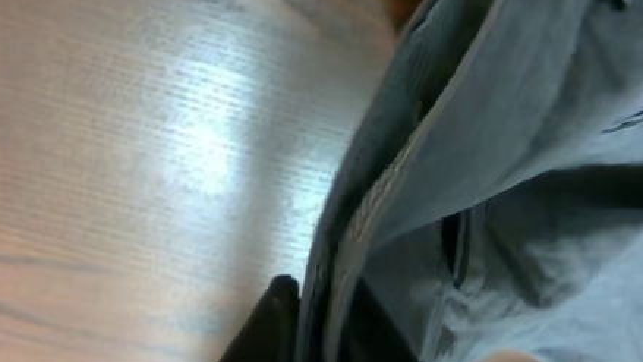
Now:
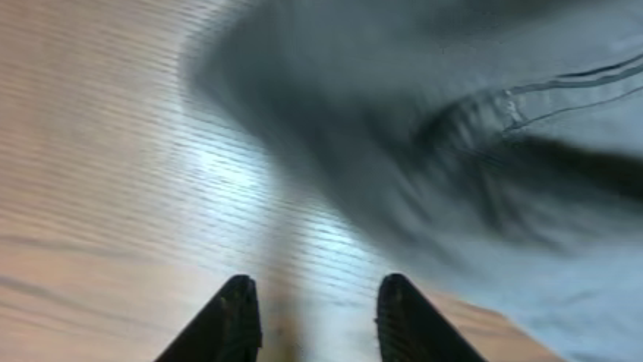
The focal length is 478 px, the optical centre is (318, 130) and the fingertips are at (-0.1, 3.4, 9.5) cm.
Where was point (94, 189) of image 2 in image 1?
[54, 201]
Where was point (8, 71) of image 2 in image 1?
out of view
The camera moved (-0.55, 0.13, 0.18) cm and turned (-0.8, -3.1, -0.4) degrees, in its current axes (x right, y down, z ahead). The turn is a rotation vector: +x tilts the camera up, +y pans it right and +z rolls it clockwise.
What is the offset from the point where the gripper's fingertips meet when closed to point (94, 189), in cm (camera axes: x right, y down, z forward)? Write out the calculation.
In image 1: (54, 201)
Lens distortion: small
Without the rotation = (54, 201) rotated by (0.8, 3.1, 0.4) degrees = (87, 191)
Disparity in x = 87 - 94 = -7 px, too small to triangulate
Depth: about 27.6 cm
Right of the camera = (x - centre x) * depth / focal length = (94 - 318) * 27.6 / 478 = -12.9 cm
Down from the camera = (y - centre y) * depth / focal length = (189 - 130) * 27.6 / 478 = 3.4 cm
Offset = (right, down, depth) - fingertips = (-12.9, 3.4, 27.6) - (-0.1, 3.4, 9.5) = (-12.8, 0.0, 18.1) cm
Is that point where the fingertips would close? no
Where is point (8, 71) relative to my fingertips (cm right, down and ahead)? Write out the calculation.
In image 1: out of view, so can't triangulate
Depth: about 23.7 cm
Right of the camera: about -15.6 cm
Down from the camera: about -3.0 cm
Offset = (right, down, depth) - fingertips = (-15.6, -3.0, 23.7) - (-0.1, 3.4, 9.5) = (-15.5, -6.4, 14.2) cm
Is that point where the fingertips would close? no
